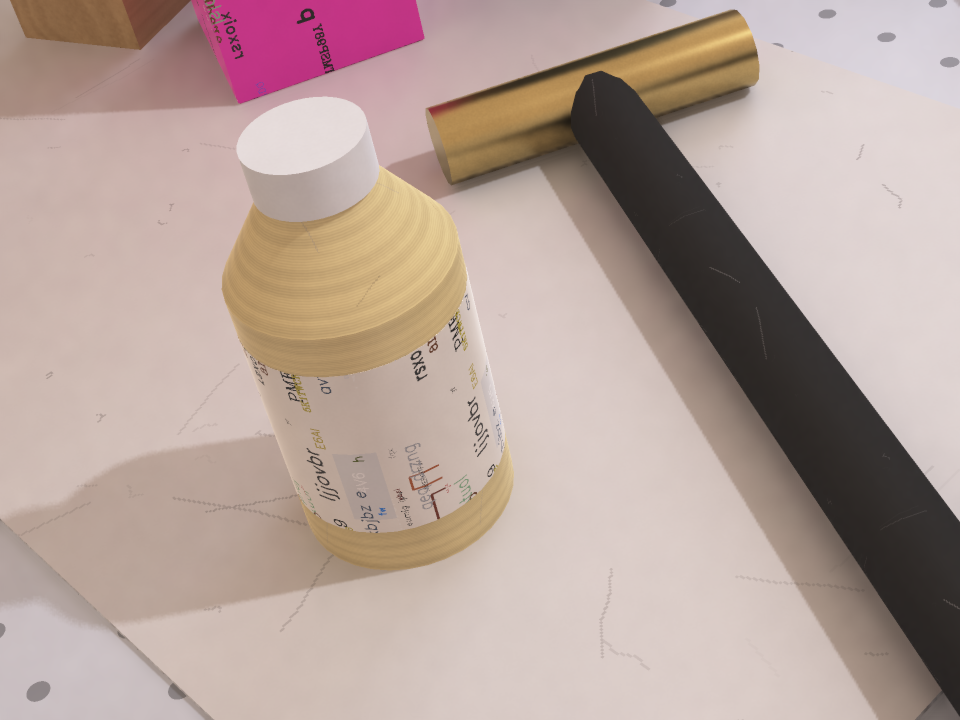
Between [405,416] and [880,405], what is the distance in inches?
5.26

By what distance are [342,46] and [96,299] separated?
0.144 metres

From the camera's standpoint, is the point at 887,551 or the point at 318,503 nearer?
the point at 887,551

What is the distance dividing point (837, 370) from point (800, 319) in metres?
0.022

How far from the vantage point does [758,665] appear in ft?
1.211

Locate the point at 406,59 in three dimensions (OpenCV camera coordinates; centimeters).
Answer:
(-2.8, -11.4, 59.7)

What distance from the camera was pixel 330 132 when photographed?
0.352 m

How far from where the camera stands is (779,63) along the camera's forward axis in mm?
551

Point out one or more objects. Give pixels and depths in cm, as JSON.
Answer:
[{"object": "hammer", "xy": [732, 297], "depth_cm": 42.8}]

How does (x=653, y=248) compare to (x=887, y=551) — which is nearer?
(x=887, y=551)

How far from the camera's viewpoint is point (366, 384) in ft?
1.202

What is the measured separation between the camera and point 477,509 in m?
0.408

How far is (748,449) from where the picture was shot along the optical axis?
0.420m

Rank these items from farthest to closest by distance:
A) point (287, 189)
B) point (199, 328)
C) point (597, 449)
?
point (199, 328), point (597, 449), point (287, 189)

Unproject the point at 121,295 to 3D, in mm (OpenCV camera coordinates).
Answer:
(-118, -21, 520)

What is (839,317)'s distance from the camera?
45.1 centimetres

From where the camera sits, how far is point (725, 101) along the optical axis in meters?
0.540

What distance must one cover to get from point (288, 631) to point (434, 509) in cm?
4.9
